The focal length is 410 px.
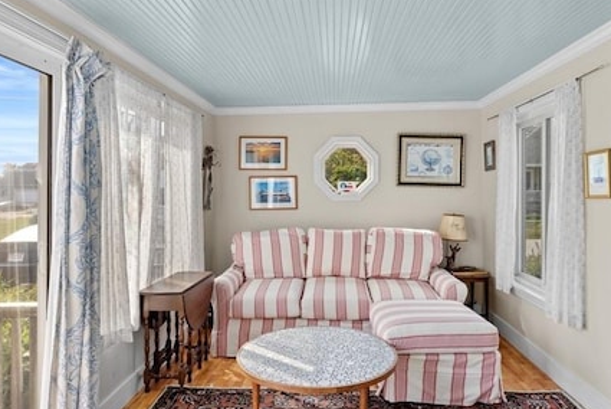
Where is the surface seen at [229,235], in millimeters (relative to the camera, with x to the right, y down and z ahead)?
(-825, 335, 4565)

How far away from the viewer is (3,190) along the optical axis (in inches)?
76.5

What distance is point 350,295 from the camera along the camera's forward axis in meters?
3.41

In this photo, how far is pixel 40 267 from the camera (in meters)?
2.16

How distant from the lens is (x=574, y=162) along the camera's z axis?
2569 millimetres

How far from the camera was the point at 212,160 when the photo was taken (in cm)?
429

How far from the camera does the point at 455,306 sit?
2.97 m

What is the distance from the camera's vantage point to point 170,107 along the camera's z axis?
3.32 metres

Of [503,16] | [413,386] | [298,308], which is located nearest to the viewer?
[503,16]

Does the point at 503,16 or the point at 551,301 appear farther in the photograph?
the point at 551,301

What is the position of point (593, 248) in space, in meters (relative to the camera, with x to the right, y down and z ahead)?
(1.79, 0.27, 2.47)

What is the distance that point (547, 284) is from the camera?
289cm

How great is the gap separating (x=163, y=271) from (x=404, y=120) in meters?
2.78

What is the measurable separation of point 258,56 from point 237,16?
2.18 ft

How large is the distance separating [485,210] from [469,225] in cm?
22

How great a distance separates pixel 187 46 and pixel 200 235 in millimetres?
1742

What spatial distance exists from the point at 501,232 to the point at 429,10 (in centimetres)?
225

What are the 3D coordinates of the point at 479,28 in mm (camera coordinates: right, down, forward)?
(1011, -1021, 2300)

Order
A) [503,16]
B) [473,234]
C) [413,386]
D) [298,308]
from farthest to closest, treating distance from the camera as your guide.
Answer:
[473,234]
[298,308]
[413,386]
[503,16]

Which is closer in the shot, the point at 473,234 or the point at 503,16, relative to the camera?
the point at 503,16

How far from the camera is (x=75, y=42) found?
206cm

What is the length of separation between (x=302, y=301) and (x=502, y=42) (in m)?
2.40

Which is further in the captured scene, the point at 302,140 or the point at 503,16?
the point at 302,140
